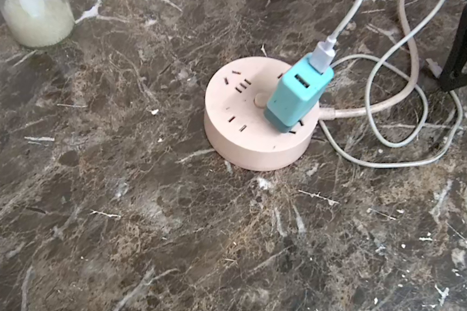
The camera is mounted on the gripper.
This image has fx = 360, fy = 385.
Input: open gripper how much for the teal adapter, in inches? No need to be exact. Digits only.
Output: 1
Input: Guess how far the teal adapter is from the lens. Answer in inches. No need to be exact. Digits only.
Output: 10
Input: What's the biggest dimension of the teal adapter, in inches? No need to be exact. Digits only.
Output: 2
